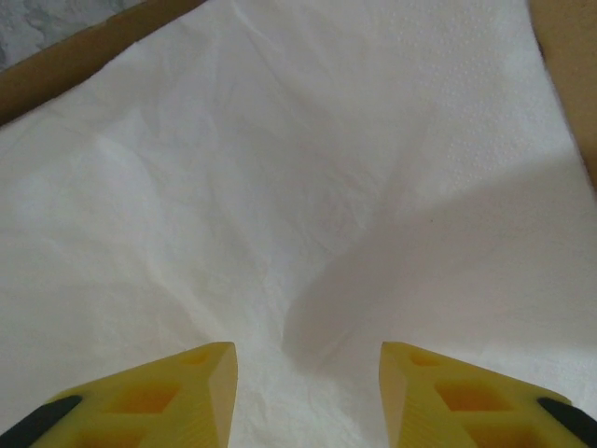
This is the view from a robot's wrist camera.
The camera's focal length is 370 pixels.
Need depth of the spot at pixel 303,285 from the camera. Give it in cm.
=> 10.4 cm
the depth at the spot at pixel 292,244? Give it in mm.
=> 102 mm
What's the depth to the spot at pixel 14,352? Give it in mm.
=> 97 mm
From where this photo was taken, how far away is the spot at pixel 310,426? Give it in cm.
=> 11.2 cm
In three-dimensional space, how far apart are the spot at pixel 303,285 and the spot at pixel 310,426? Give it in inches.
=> 1.8 in
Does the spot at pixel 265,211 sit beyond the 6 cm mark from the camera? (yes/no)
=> yes
